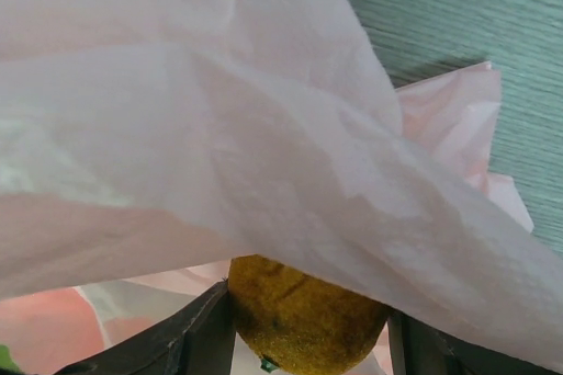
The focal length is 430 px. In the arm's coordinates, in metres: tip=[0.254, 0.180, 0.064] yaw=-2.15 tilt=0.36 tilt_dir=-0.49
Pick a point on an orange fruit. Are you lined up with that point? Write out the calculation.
Orange fruit: pixel (303, 316)
Spot straight below the gripper: (317, 295)
Offset right in the image ≈ -0.002 m
Offset up in the image ≈ 0.013 m (as if seen from straight overhead; perspective puts the point's pixel below the landing spot)
Image right, in the arm's axes = (cos(yaw), sin(yaw)) = (cos(-2.15), sin(-2.15)) = (-0.547, -0.837)
Image up, in the arm's axes = (-sin(yaw), cos(yaw)) = (0.837, -0.547)
Move = offset right * image right + offset up * image up = -0.002 * (-0.547, -0.837) + 0.013 * (0.837, -0.547) = (0.012, -0.005) m
Target = tip + move = (0.254, 0.180) + (0.012, -0.005) = (0.266, 0.175) m
Distance to move = sqrt(0.012^2 + (-0.005)^2) = 0.013 m
Lined up (within 0.02 m)? 0.013 < 0.02, so yes
